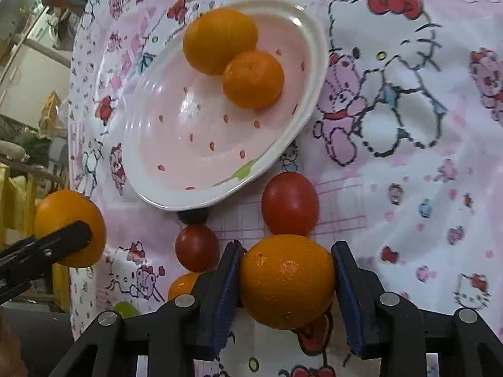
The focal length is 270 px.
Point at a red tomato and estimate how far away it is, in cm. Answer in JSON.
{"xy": [289, 199], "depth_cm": 13.9}
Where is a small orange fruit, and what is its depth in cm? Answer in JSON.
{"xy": [287, 274], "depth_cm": 9.7}
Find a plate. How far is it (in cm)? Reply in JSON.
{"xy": [192, 148], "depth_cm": 21.4}
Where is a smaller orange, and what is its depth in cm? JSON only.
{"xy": [253, 79], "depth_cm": 17.1}
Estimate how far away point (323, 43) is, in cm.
15.8
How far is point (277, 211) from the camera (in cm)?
14.1
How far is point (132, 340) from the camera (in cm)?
6.1
